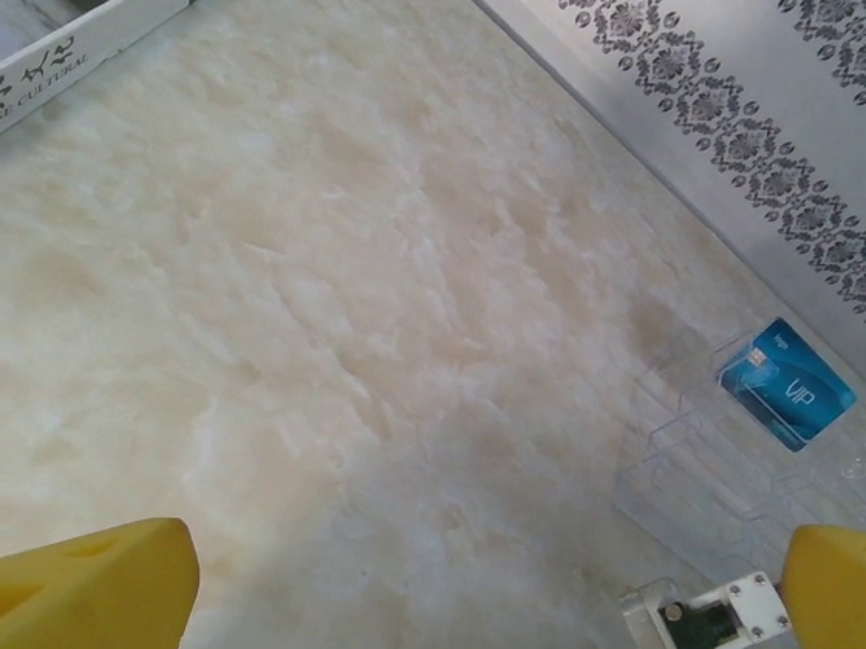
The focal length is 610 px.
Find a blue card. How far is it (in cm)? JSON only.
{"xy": [787, 396], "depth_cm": 39.3}
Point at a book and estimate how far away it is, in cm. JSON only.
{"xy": [93, 31], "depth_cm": 26.3}
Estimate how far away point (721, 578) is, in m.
0.417
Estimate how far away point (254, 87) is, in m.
0.347
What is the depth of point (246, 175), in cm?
31.8
